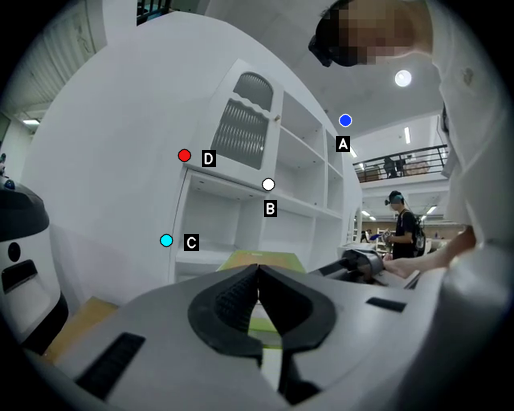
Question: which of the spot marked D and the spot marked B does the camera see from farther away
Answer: the spot marked B

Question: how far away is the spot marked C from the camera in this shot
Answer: 0.271 m

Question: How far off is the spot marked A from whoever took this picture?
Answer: 3.832 m

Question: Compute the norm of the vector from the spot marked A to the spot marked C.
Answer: 6.482 m

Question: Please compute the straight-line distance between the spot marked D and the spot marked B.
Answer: 0.282 m

